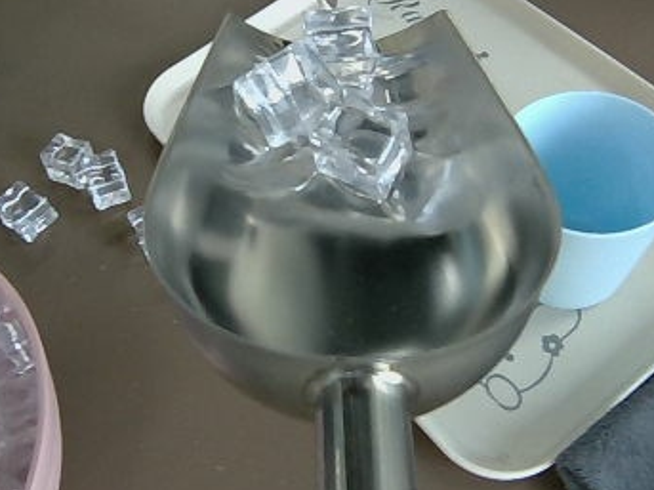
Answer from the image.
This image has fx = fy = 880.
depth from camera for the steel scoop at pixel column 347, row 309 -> approximately 6.0 inches
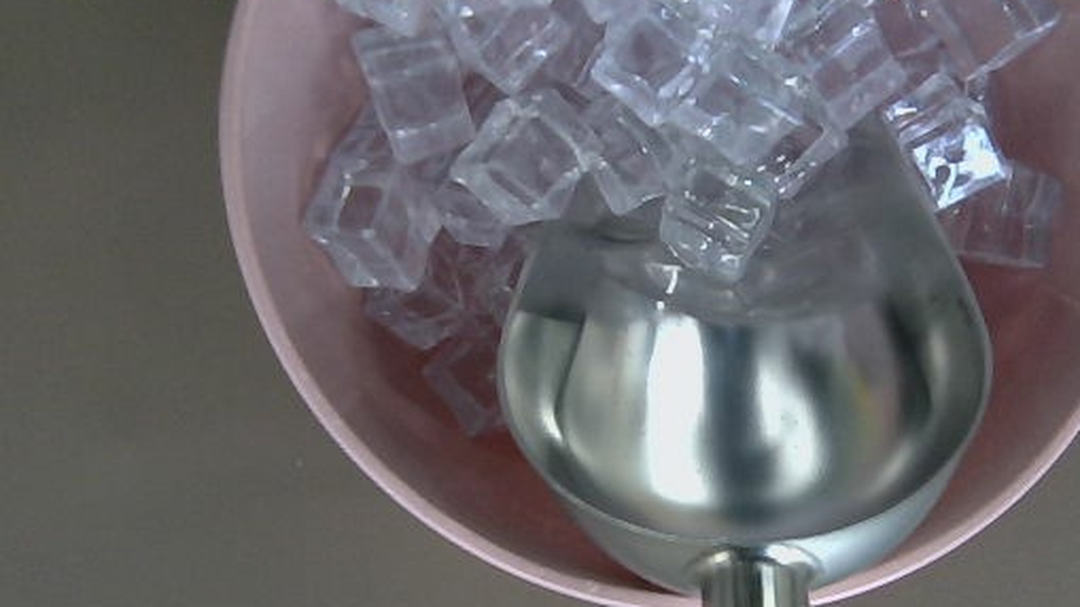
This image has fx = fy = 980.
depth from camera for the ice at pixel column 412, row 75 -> approximately 8.8 inches
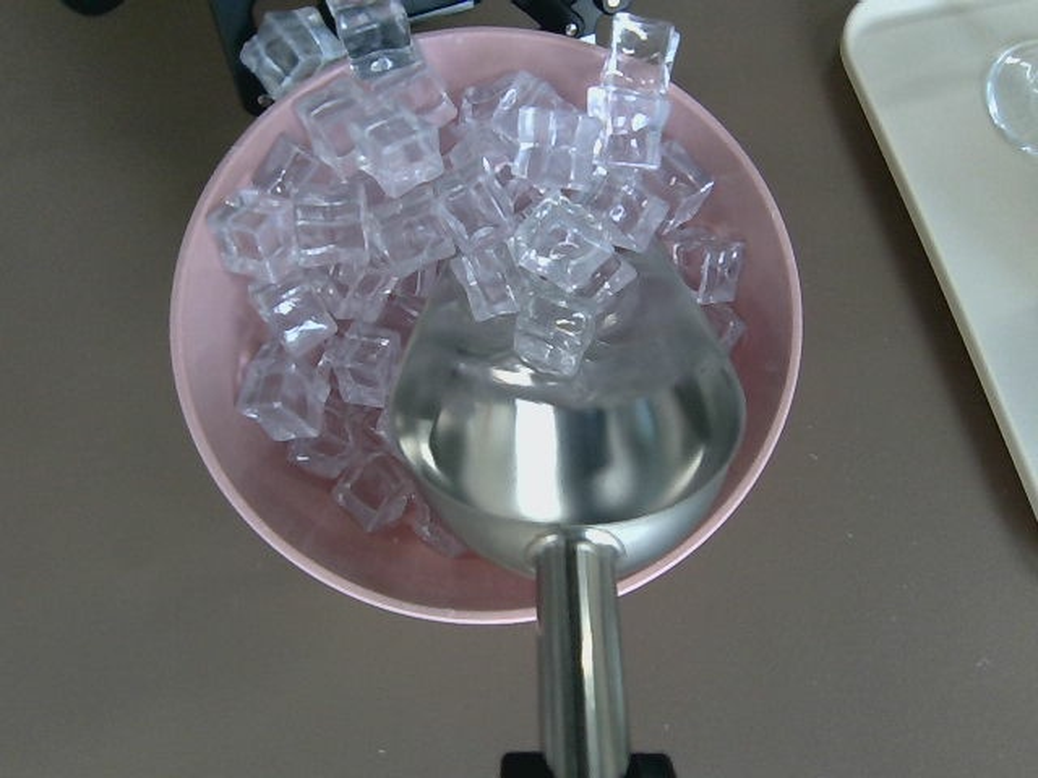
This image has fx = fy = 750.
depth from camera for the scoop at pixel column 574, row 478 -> approximately 5.8 inches
